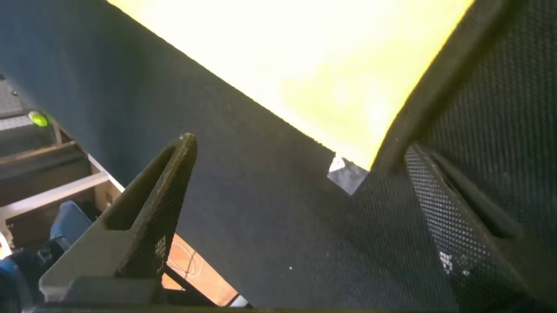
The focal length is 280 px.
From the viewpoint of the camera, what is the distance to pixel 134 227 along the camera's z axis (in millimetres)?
79

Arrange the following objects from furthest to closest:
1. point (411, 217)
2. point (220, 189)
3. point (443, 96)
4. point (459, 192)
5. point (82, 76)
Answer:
point (82, 76) > point (220, 189) > point (411, 217) > point (443, 96) > point (459, 192)

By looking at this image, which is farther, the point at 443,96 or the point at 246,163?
the point at 246,163

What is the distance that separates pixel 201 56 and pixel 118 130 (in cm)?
16.5

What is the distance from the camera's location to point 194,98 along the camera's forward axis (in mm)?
205

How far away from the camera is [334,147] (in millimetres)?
146

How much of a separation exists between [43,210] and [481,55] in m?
2.306

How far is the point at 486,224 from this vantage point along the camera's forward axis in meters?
0.083

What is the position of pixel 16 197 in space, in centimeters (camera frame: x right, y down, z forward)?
(-166.7, 24.5, 179.5)

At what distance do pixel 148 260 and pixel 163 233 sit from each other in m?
0.012

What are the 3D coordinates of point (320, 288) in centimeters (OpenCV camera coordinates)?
(3.1, 9.0, 19.7)

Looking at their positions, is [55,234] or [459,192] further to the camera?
[55,234]

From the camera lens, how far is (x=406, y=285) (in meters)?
0.157

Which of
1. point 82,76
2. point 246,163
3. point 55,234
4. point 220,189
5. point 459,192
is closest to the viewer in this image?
point 459,192

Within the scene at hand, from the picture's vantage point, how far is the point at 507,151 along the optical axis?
0.359ft

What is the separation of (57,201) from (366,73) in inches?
89.44

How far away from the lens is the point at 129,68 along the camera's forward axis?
240mm

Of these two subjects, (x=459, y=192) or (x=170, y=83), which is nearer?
(x=459, y=192)

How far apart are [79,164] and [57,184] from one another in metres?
0.211

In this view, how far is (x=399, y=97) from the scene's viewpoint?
0.120m

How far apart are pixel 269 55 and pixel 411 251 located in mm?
129

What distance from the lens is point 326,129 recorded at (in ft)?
0.479

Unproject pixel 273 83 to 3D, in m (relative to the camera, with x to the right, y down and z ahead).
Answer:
(-0.002, -0.042, 0.156)
